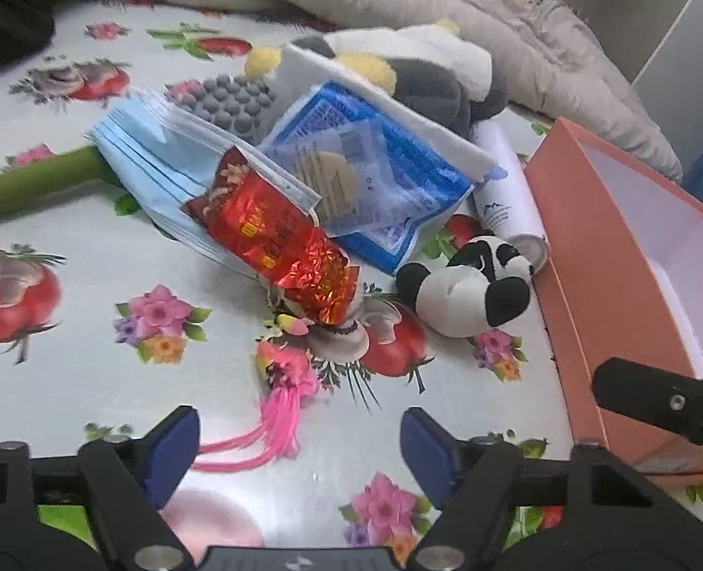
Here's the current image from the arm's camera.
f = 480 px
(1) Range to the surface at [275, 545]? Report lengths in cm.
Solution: The camera is 21.8 cm from the surface at [275, 545].
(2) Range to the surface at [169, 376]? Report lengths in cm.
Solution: The camera is 25.6 cm from the surface at [169, 376].
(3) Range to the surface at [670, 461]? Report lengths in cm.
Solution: The camera is 28.0 cm from the surface at [670, 461].
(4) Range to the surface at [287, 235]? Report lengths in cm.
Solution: The camera is 29.5 cm from the surface at [287, 235].
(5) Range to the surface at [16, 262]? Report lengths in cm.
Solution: The camera is 25.6 cm from the surface at [16, 262].
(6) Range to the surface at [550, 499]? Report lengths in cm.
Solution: The camera is 8.5 cm from the surface at [550, 499].
